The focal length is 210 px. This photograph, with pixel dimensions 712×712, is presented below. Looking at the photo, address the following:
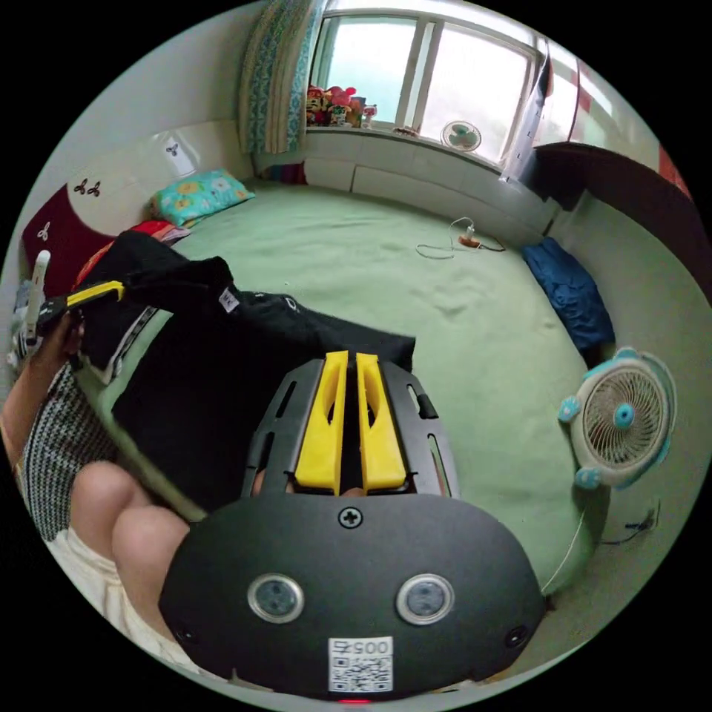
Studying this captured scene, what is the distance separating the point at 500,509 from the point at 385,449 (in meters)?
0.37

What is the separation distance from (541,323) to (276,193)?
1.57m

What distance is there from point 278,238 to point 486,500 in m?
0.91

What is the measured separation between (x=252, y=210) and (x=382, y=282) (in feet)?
2.87

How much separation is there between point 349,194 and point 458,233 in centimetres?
73.9

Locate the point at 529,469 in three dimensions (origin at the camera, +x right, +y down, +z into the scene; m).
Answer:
(0.327, 0.209, 0.282)

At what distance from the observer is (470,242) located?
32.30 inches

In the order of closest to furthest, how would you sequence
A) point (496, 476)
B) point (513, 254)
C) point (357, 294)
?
1. point (496, 476)
2. point (357, 294)
3. point (513, 254)

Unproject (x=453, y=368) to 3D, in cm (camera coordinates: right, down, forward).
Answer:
(19.1, 1.7, 39.1)

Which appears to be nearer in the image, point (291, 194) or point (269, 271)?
point (269, 271)

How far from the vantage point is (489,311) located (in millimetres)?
534

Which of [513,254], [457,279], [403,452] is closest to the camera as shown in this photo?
[403,452]

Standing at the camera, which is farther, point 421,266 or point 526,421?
point 421,266

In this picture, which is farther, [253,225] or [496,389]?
[253,225]

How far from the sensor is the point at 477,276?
65.4cm

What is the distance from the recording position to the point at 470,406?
348 millimetres

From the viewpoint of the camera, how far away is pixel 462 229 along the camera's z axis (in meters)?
0.98

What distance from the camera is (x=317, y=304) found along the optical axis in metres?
0.45

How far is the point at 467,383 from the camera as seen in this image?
0.38 metres

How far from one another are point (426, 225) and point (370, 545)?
1196 mm

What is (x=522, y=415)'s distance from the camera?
1.136ft

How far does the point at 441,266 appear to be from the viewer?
651mm

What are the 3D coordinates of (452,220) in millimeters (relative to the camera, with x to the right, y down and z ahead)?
(592, -886, 1058)
